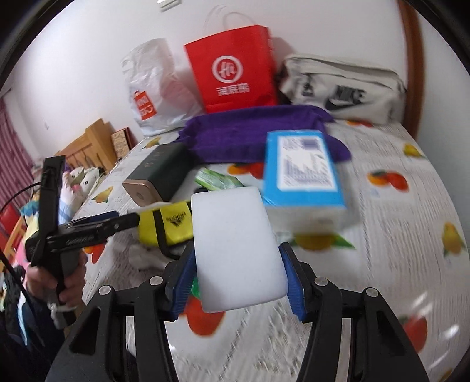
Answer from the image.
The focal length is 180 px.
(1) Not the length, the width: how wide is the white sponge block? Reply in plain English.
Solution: 49mm or so.
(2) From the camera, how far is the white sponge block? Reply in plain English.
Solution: Around 101mm.
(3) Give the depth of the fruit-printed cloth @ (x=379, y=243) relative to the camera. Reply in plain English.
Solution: I'd estimate 167mm.
